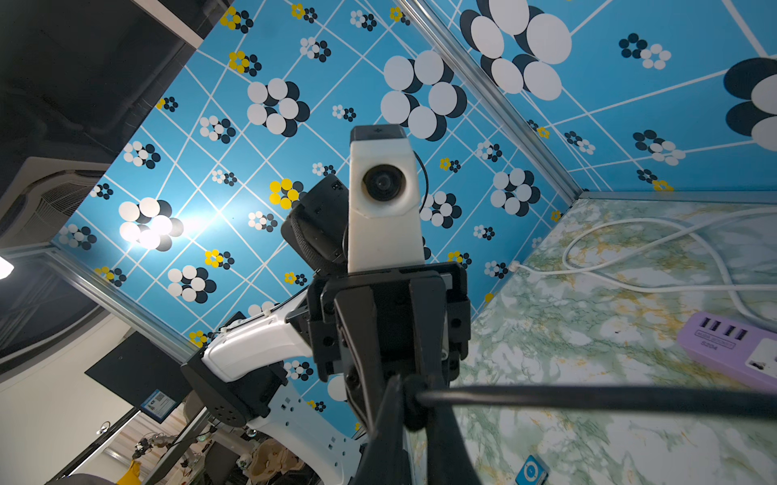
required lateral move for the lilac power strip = right
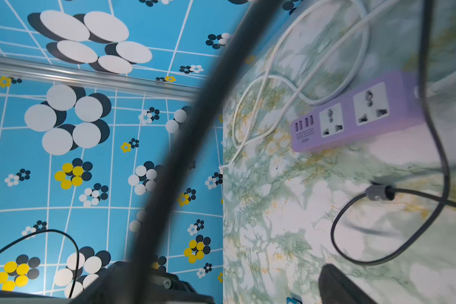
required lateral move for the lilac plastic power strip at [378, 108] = right
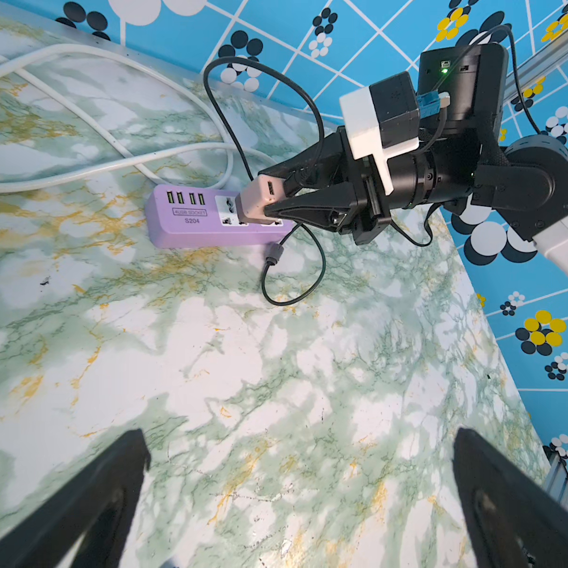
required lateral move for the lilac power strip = left
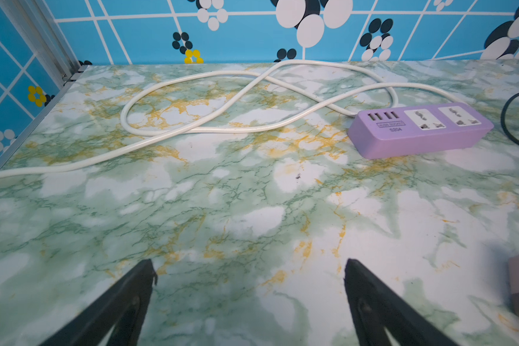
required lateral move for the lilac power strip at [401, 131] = right
